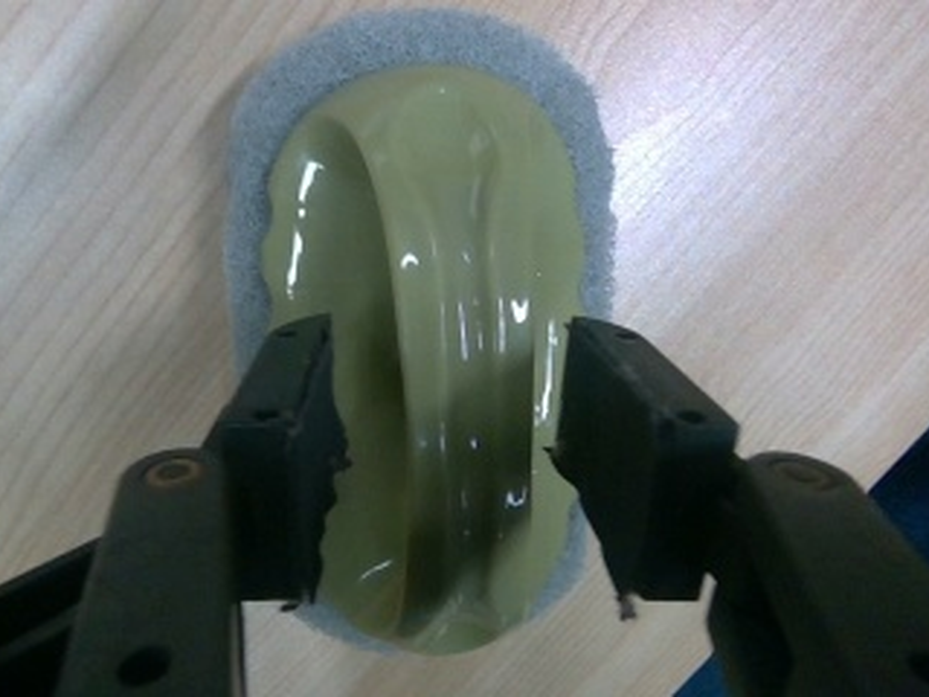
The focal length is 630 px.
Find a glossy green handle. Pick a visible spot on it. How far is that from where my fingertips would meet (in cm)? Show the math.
Where the fingertips would meet: at (449, 385), depth ~ 11.2 cm
Glossy green handle: at (425, 242), depth ~ 9.2 cm
Forward = object depth - fingertip depth = 9.2 - 11.2 = -2.0 cm
Right of the fingertips ~ -0.5 cm
Down from the fingertips ~ -2.2 cm
Distance = sqrt(forward**2 + right**2 + down**2) = sqrt((-2.0)**2 + (-0.5)**2 + (-2.2)**2) = 3.0 cm
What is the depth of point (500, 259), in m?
0.096
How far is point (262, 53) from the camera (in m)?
0.130
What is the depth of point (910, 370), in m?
0.165
